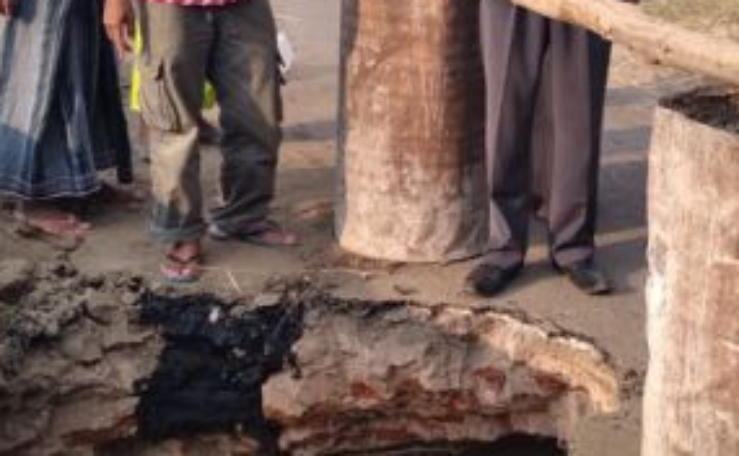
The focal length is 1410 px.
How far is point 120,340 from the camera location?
14.4 ft

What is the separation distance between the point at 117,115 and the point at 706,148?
125 inches

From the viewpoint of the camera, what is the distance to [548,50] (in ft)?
14.2

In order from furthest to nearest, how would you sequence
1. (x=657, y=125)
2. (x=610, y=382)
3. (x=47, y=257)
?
(x=47, y=257), (x=610, y=382), (x=657, y=125)

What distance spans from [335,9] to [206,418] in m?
5.93

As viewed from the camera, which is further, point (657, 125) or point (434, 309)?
point (434, 309)

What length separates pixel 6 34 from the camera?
4.88 m

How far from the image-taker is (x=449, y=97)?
4.62 m

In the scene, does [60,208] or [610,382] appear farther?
[60,208]

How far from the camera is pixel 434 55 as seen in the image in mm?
4568

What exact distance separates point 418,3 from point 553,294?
3.37 feet

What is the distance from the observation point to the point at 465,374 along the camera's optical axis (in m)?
4.37

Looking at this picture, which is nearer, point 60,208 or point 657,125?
point 657,125

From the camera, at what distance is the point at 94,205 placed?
17.3 feet

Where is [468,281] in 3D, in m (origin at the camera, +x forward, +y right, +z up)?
(4.49, 0.31, -0.17)

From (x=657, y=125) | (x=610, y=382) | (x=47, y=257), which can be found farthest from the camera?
(x=47, y=257)

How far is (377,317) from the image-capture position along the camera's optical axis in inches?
173

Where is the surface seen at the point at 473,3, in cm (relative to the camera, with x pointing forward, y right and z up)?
(457, 34, 73)

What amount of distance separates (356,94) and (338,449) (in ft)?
3.82

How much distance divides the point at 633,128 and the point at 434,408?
2677mm

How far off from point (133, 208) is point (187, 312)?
3.25 feet

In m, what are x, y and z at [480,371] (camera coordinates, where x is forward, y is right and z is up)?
(4.35, 0.34, -0.44)

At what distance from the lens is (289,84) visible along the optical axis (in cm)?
752
